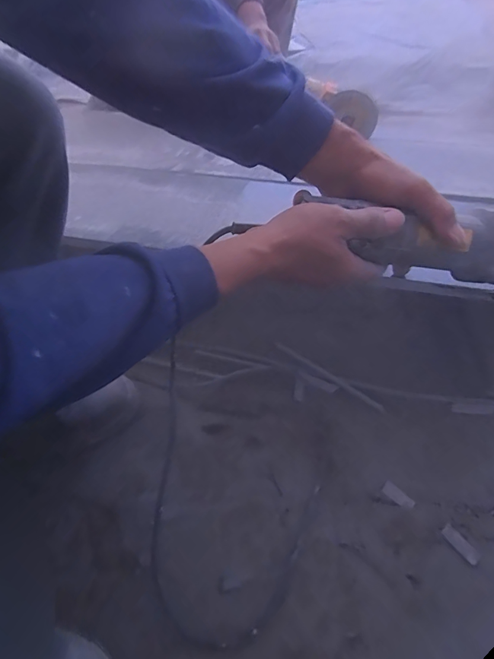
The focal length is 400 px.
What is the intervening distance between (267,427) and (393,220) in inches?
14.17

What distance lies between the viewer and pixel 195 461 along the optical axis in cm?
56.1

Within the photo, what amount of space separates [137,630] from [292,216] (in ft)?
1.522

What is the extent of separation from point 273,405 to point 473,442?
0.938 feet

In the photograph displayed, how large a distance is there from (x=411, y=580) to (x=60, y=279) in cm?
49.4

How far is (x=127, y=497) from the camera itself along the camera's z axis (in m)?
0.529

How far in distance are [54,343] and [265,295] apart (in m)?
0.556

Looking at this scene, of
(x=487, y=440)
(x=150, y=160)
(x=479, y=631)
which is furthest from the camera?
(x=150, y=160)

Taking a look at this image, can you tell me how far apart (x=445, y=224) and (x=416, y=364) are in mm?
384

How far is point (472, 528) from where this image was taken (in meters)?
0.504

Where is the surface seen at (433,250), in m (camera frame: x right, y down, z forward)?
(0.185, -0.078, 0.400)

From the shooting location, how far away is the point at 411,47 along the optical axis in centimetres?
162.8

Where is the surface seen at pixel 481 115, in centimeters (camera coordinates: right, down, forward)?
(79.6, -72.9, 137.2)

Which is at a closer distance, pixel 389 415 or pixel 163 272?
pixel 163 272

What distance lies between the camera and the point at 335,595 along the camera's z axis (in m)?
0.459

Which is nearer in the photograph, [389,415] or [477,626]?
[477,626]

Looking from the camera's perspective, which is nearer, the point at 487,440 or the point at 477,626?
the point at 477,626

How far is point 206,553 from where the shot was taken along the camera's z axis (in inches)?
18.93

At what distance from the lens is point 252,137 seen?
1.141 feet

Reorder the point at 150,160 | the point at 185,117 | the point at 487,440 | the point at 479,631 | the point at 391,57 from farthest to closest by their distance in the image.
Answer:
the point at 391,57 > the point at 150,160 > the point at 487,440 > the point at 479,631 > the point at 185,117

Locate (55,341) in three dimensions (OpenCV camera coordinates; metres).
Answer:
(-0.121, 0.007, 0.251)

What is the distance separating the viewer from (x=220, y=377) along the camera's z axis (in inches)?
25.47

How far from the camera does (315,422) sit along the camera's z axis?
60.5cm
